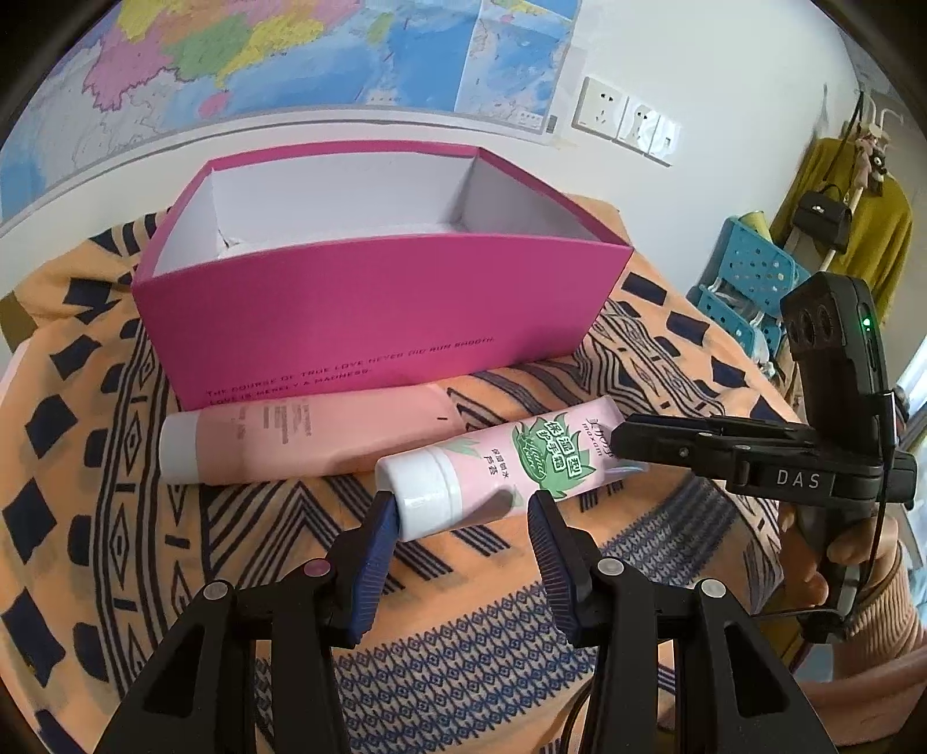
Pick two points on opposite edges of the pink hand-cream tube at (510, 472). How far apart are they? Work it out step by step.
Physical size ≈ 3.7 cm
Edge pixels: (498, 425), (521, 513)
Size in the image = √((521 - 498)² + (513 - 425)²) = 91 px
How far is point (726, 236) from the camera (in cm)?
65.0
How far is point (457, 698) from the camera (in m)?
0.12
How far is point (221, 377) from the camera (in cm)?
14.9
